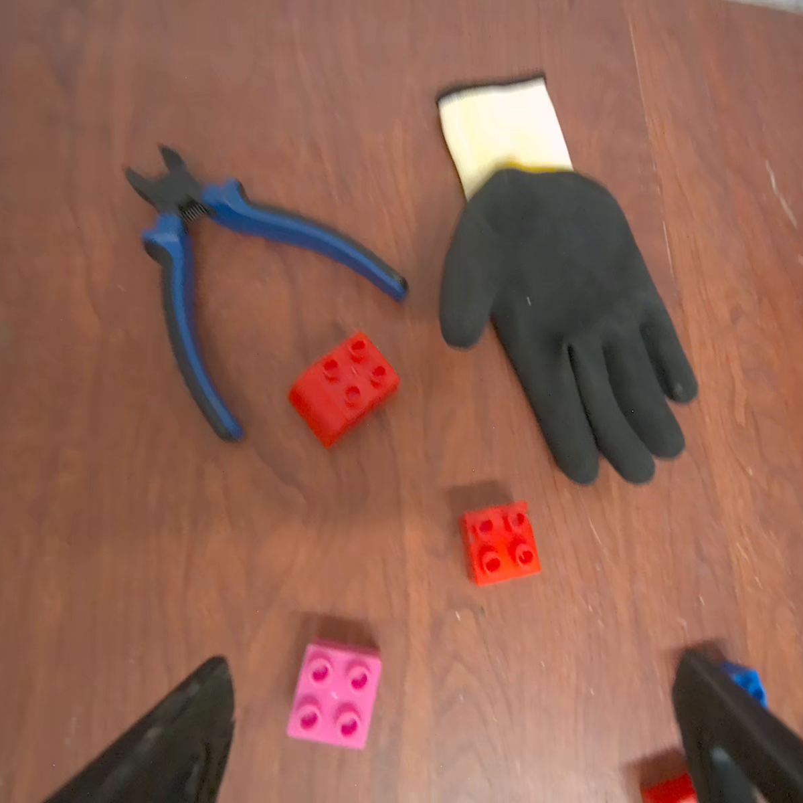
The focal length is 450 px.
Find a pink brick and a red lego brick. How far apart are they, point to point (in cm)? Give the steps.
Pink brick: pixel (340, 673), depth ≈ 18.7 cm
Red lego brick: pixel (348, 383), depth ≈ 22.0 cm
Offset in the image plane ≈ 11.4 cm
Depth offset = 22.0 - 18.7 = 3.3 cm
Straight-line distance = √(offset in the image plane² + depth offset²) = √(11.4² + 3.3²) = 11.9 cm
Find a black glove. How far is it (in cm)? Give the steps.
Location: (545, 265)
Edge pixels: (468, 202), (684, 440)
Size in the image = √((684 - 468)² + (440 - 202)²) = 321 px
Actual size ≈ 16.6 cm
Distance from the camera = focal length × actual size / size in the image = 450 × 16.6 / 321 = 23.3 cm
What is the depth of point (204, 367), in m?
0.211
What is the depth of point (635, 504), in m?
0.251
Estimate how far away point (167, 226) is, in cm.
22.1
